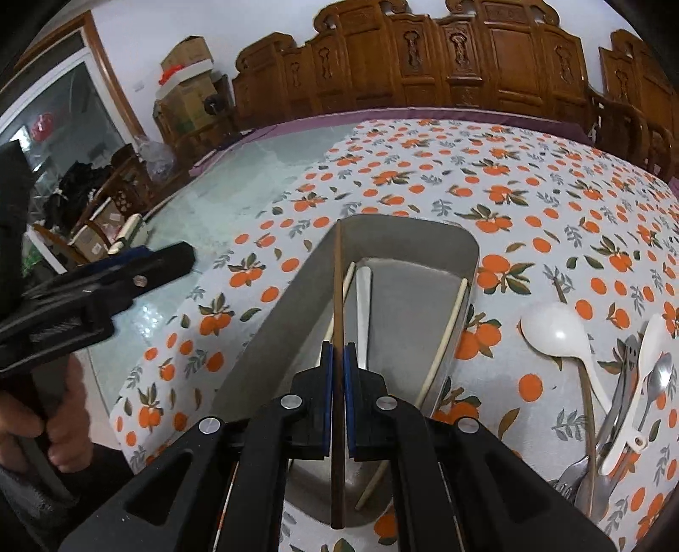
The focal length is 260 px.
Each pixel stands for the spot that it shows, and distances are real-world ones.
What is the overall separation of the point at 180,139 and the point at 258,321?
1.725m

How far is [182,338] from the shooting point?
0.263 metres

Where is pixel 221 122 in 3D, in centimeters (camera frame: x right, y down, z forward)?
(-81.5, -114.8, 143.9)

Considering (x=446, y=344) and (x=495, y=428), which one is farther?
(x=446, y=344)

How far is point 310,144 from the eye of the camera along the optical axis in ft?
1.824

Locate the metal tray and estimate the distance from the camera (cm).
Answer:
(446, 238), 19.1 cm

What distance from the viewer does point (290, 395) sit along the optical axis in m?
0.081

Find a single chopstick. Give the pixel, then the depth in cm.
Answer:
(338,323), 13.2 cm

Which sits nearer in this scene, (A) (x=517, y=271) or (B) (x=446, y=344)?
(B) (x=446, y=344)

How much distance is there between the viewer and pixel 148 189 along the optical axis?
1.084 m

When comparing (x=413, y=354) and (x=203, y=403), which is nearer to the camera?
(x=413, y=354)

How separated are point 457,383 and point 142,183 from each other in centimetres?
154.6

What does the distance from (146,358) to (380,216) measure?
321mm

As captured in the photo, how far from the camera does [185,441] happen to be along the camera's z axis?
0.055m

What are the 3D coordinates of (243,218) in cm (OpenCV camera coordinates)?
(-15.7, -11.4, 40.7)

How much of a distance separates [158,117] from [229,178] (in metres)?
1.605

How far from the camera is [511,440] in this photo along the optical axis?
12.1cm

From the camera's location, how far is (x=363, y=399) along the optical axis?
0.084 m

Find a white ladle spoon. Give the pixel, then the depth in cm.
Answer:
(552, 331), 15.1 cm

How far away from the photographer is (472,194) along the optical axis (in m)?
0.280

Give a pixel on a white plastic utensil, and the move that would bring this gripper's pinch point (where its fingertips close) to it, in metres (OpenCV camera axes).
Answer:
(364, 306), offset (0.021, -0.020, 0.088)
